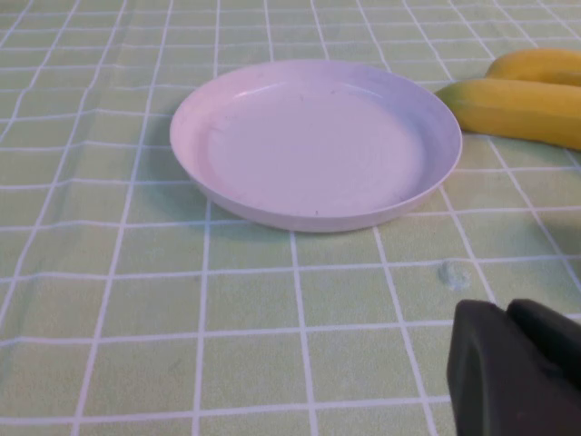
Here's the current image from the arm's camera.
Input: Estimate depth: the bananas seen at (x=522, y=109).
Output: about 15.1 in
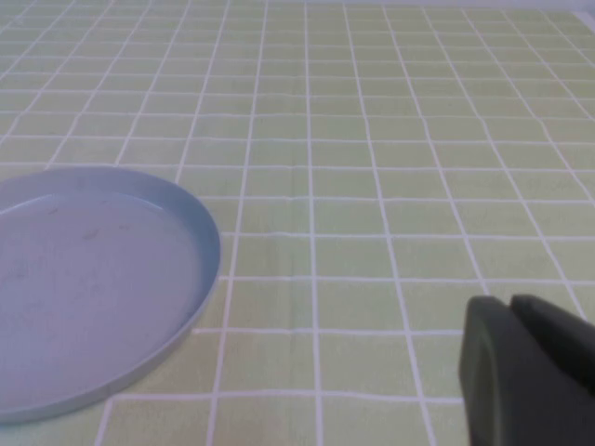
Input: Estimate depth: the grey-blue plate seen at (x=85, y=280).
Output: about 13.2 in
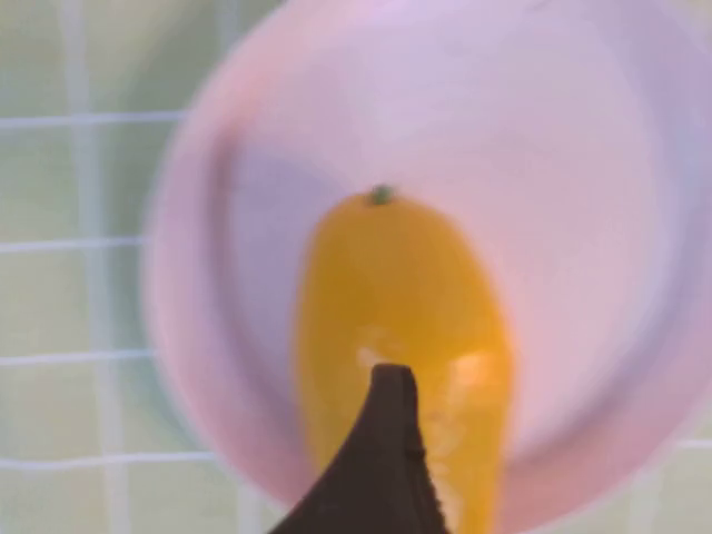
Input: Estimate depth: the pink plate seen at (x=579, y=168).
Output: about 9.1 in
